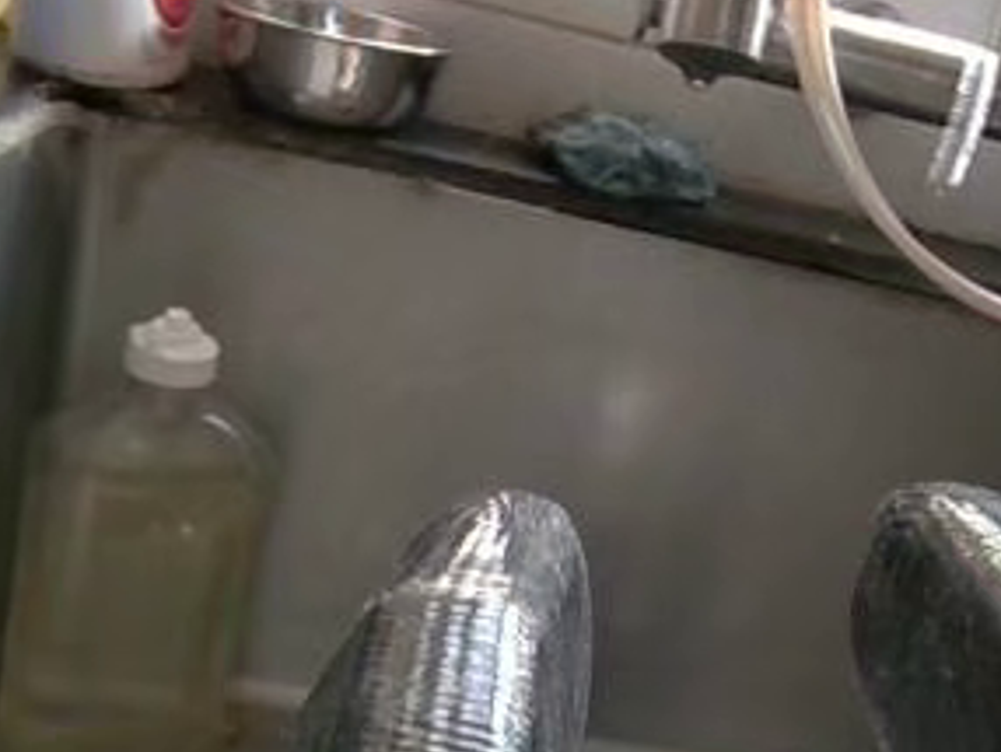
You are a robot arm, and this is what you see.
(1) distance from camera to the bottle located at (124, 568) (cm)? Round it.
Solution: 48 centimeters.
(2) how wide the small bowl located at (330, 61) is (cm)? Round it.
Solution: 7 centimeters.
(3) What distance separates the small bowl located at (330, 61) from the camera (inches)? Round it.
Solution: 19 inches.
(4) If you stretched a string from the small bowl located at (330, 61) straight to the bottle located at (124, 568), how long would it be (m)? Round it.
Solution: 0.19 meters.
